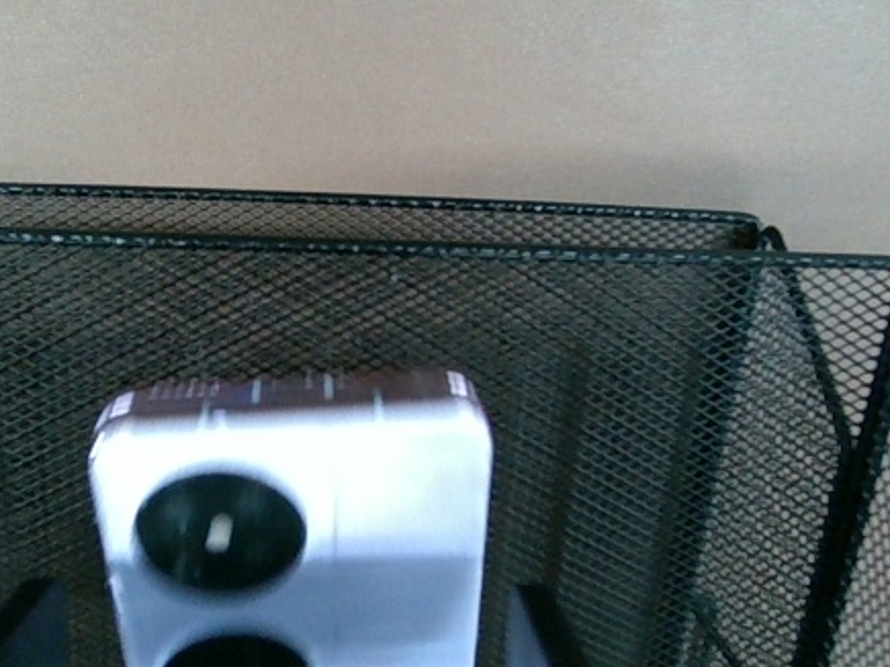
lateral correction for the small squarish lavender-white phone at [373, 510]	right
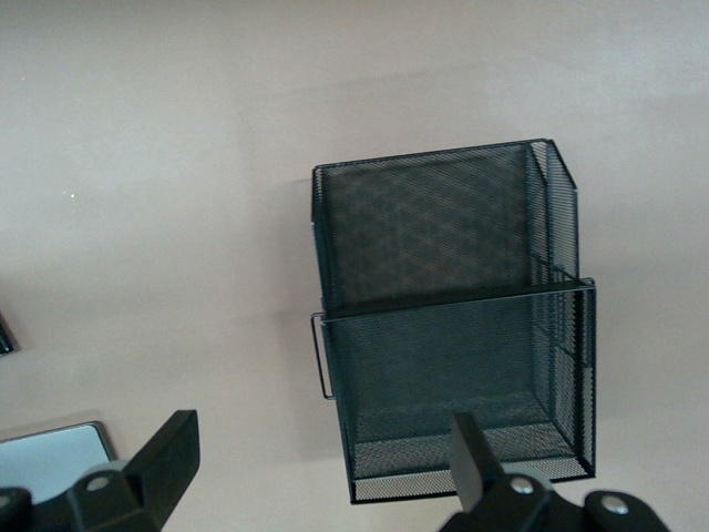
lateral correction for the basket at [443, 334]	right
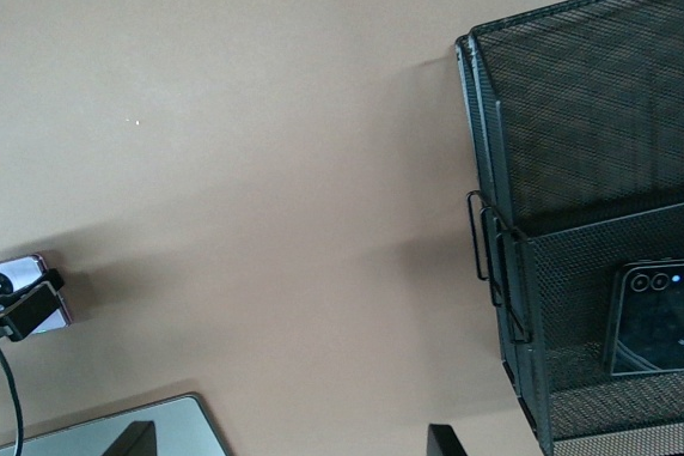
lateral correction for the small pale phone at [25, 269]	left
